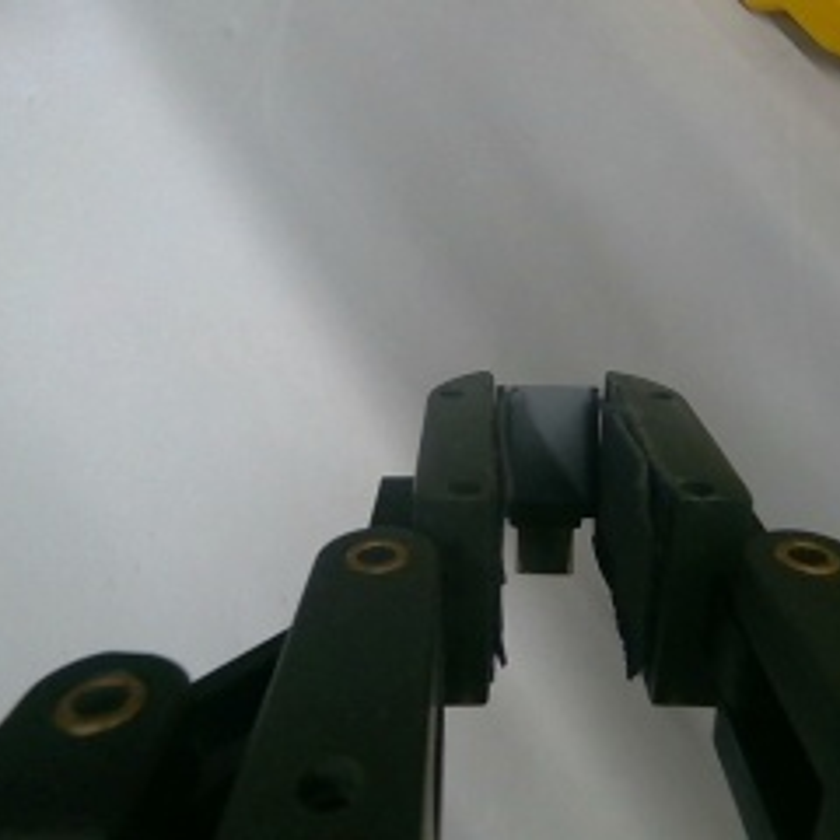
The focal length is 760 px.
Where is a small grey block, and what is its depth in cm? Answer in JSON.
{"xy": [551, 453], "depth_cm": 9.5}
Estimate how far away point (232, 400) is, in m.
0.18
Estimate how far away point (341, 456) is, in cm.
17.4
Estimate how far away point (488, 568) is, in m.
0.08
